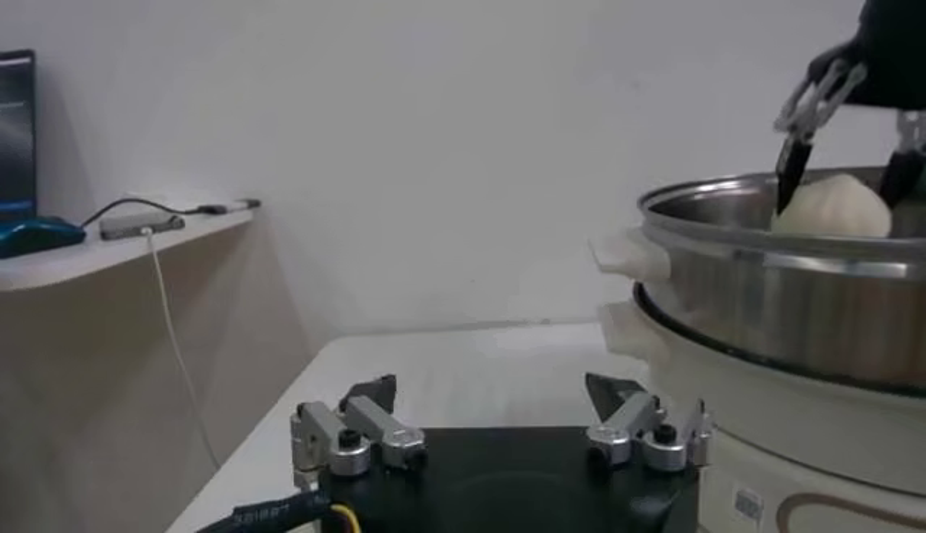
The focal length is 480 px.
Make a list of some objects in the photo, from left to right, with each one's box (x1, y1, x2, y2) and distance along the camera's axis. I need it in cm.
blue computer mouse: [0, 217, 87, 259]; 47.0 cm
white electric steamer pot: [592, 174, 926, 533]; 23.6 cm
metal steamer basket: [635, 174, 926, 397]; 21.7 cm

